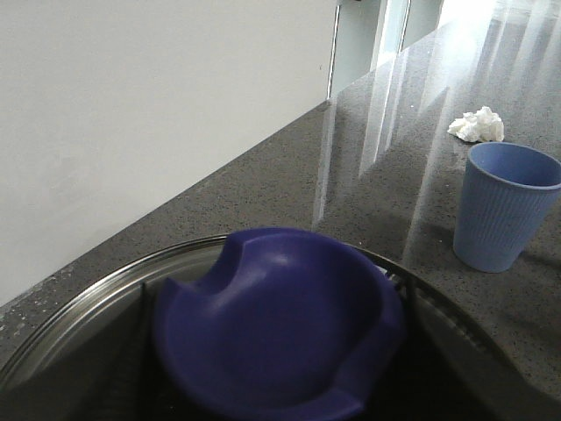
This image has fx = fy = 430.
3D distance between the spot at 14,65 and the spot at 83,96 = 0.057 m
the spot at 524,346 camera depth = 0.351 m
the spot at 228,283 depth value = 0.121 m
depth at the spot at 237,71 = 0.507 m
the spot at 228,283 to the spot at 36,288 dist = 0.307 m
